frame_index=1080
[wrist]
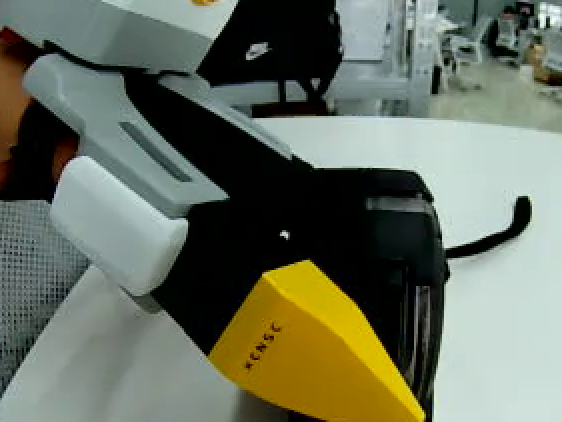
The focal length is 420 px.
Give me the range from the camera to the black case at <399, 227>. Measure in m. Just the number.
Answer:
0.104
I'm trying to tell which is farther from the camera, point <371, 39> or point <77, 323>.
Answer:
point <371, 39>
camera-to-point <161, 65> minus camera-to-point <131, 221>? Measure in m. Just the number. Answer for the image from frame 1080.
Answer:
0.053
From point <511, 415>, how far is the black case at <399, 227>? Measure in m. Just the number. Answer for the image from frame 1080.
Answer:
0.098
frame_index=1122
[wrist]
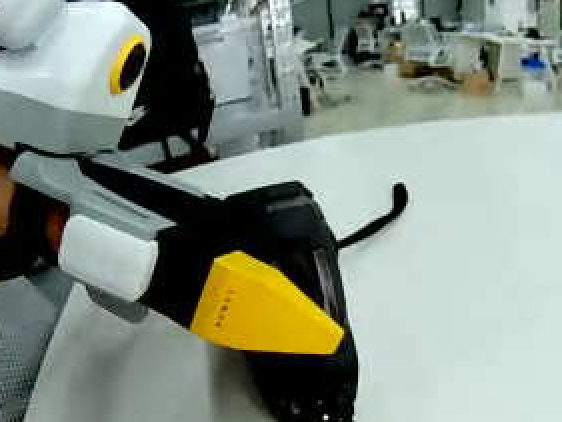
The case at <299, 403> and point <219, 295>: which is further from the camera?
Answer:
case at <299, 403>
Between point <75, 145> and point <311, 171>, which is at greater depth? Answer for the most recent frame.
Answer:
point <311, 171>
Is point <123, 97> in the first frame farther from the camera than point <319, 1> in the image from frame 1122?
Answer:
no
